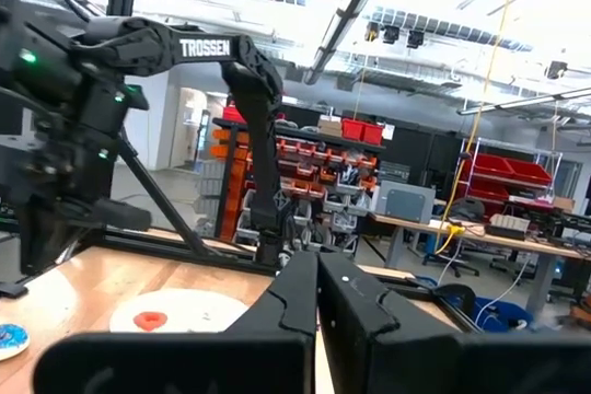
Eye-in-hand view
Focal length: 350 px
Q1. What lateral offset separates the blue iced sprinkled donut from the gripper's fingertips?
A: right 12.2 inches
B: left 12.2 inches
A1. B

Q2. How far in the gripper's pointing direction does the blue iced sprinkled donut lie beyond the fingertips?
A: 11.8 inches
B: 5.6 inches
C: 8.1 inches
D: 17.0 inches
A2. C

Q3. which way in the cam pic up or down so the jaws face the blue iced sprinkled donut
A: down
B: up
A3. A

